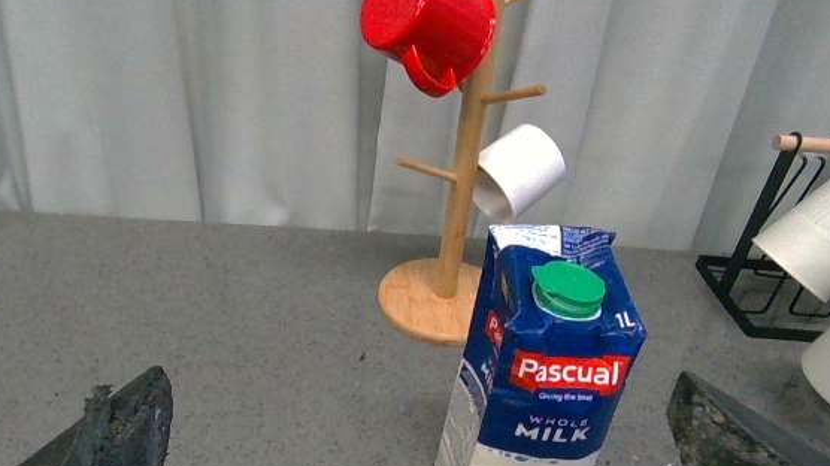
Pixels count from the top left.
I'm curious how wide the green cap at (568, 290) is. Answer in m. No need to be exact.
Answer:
0.03 m
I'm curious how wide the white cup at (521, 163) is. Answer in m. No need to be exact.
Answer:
0.09 m
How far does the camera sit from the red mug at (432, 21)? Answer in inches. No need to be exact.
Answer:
15 in
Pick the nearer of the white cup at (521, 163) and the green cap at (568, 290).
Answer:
The green cap
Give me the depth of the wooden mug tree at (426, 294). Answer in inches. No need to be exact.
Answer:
23 in
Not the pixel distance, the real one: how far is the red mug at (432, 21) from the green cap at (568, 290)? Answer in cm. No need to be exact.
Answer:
21 cm
